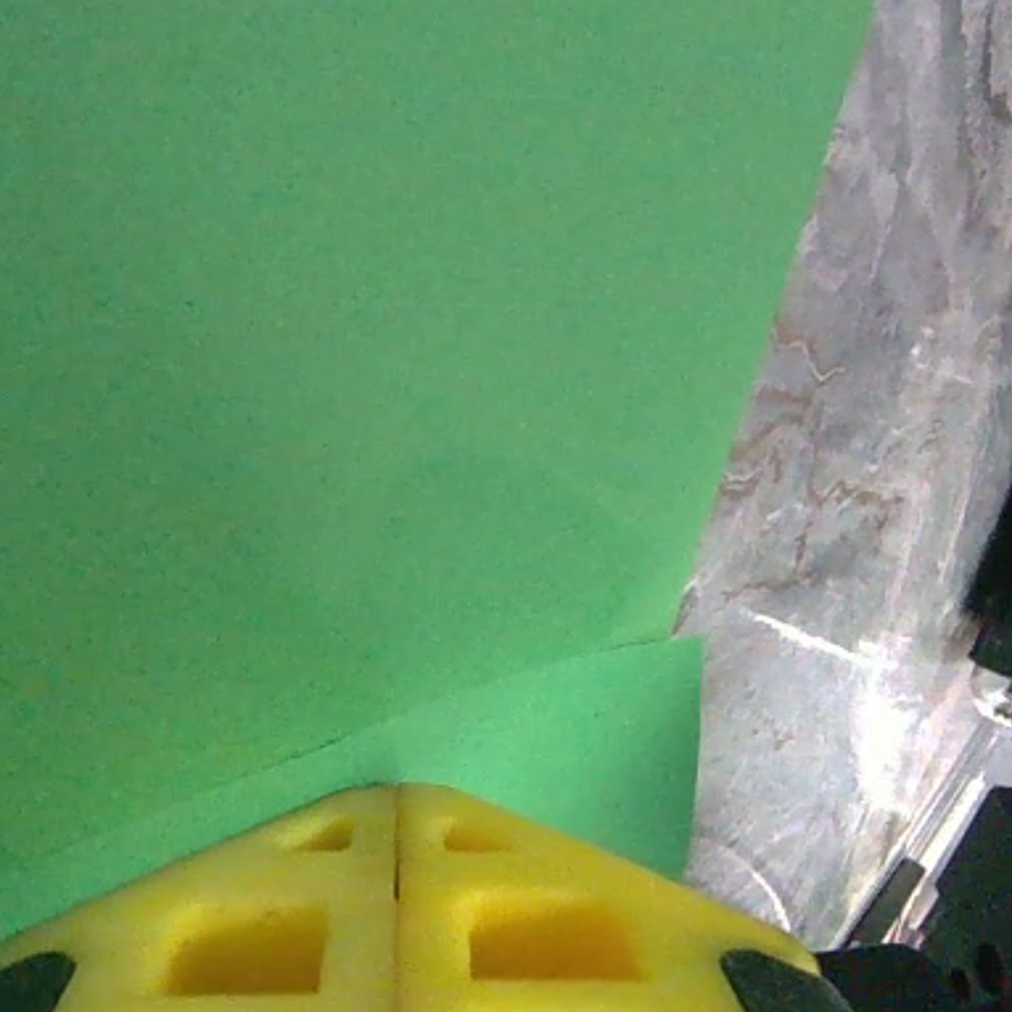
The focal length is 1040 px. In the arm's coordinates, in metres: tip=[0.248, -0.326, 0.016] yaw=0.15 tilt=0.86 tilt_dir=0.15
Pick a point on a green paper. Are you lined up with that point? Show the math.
Green paper: pixel (257, 297)
Spot straight below the gripper: (366, 831)
Gap right in the picture ~ -0.010 m
Gap up in the picture ~ 0.053 m
Picture right, in the arm's axes = (cos(yaw), sin(yaw)) = (cos(0.15), sin(0.15)) = (0.989, 0.149)
Picture up, in the arm's axes = (-sin(yaw), cos(yaw)) = (-0.149, 0.989)
Move = gap right * picture right + gap up * picture up = -0.010 * (0.989, 0.149) + 0.053 * (-0.149, 0.989) = (-0.018, 0.051) m
New position = tip + move = (0.248, -0.326) + (-0.018, 0.051) = (0.230, -0.275) m
Distance to move = sqrt((-0.018)**2 + 0.051**2) = 0.054 m
Lined up (within 0.02 m)? 0.054 >= 0.02, so no
